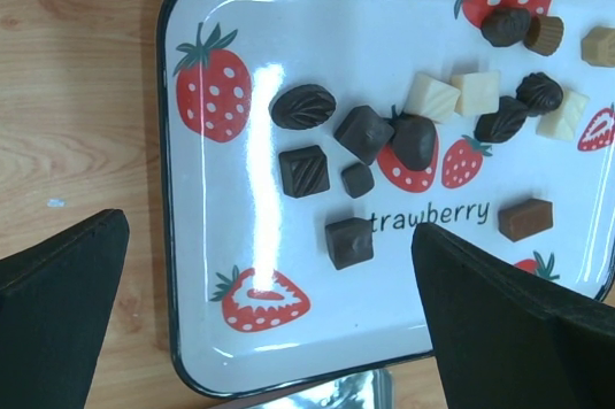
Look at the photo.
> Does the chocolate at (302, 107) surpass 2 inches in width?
no
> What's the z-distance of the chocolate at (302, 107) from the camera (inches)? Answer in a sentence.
The chocolate at (302, 107) has a depth from the camera of 11.0 inches.
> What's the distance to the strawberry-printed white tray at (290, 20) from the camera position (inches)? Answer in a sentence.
The range from the camera to the strawberry-printed white tray at (290, 20) is 10.8 inches.
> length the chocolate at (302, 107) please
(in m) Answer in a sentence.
The estimated length of the chocolate at (302, 107) is 0.035 meters.
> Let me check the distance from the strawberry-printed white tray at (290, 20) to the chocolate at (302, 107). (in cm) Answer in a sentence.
Between the strawberry-printed white tray at (290, 20) and the chocolate at (302, 107), the distance is 4.8 centimeters.
